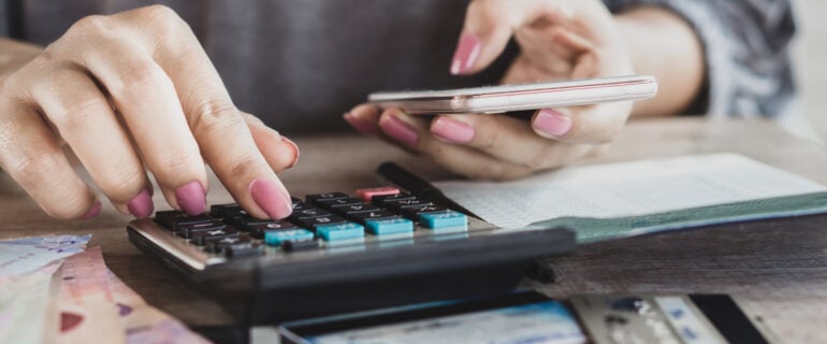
Depth check: is the notebook page @ x=627, y=188 in front of the point at x=399, y=273 from the camera's point of view? True or false?
Answer: False.
I need to know which of the smartphone @ x=520, y=95 and the calculator case @ x=356, y=269 is farther from the camera.
Answer: Out of the smartphone @ x=520, y=95 and the calculator case @ x=356, y=269, the one further from the camera is the smartphone.
Quick check: how far is the calculator case @ x=356, y=269 from the smartphone @ x=520, y=95?
Answer: Straight-line distance, the calculator case @ x=356, y=269 to the smartphone @ x=520, y=95: 14.9 cm.
Say which is more distant from the camera: the point at x=52, y=62 or the point at x=119, y=0.
Answer: Ranking the point at x=52, y=62 and the point at x=119, y=0 by depth, the farther comes out as the point at x=119, y=0.
Depth reading at the calculator keypad @ x=312, y=221?
Answer: Seen from the camera, the calculator keypad @ x=312, y=221 lies at a depth of 51.4 cm.
Report the depth value at the point at x=821, y=260.
Answer: The depth at the point at x=821, y=260 is 54.6 cm.
